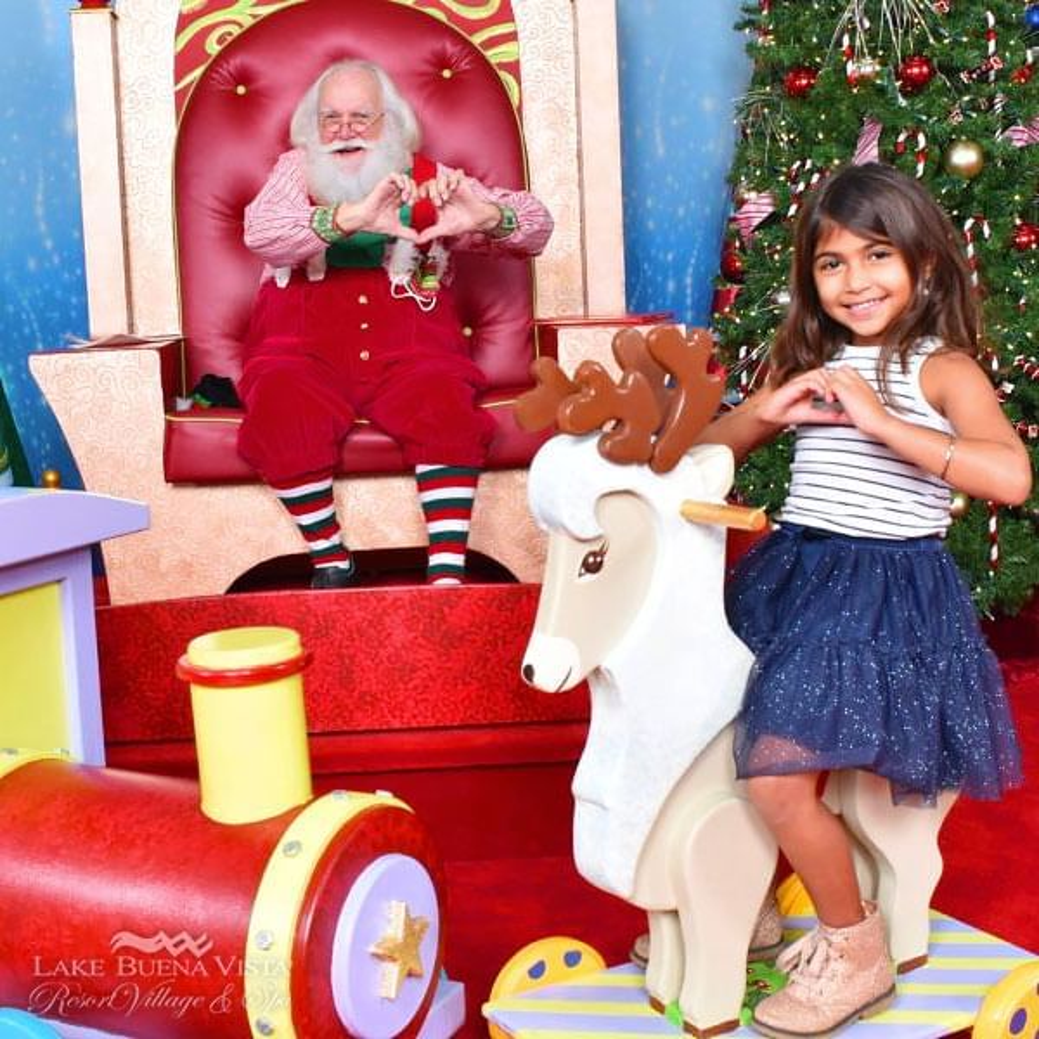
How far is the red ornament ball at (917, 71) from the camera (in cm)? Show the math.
Edge pixels: (915, 54), (915, 94)
Actual span ≈ 8.3 cm
Apparent span = 94 - 54 = 40 px
Focal length ≈ 1380 px
Depth = focal length × actual span / apparent span = 1380 × 8.3 / 40 = 286.4 cm
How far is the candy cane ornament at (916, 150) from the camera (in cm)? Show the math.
Edge pixels: (918, 127), (918, 179)
Actual span ≈ 10.7 cm
Apparent span = 179 - 127 = 52 px
Depth = focal length × actual span / apparent span = 1380 × 10.7 / 52 = 284.0 cm
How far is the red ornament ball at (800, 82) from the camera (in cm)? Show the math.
Edge pixels: (782, 82), (816, 82)
Actual span ≈ 7.3 cm
Apparent span = 816 - 782 = 34 px
Depth = focal length × actual span / apparent span = 1380 × 7.3 / 34 = 296.3 cm
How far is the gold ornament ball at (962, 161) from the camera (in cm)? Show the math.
Edge pixels: (965, 140), (965, 178)
Actual span ≈ 7.8 cm
Apparent span = 178 - 140 = 38 px
Depth = focal length × actual span / apparent span = 1380 × 7.8 / 38 = 283.3 cm
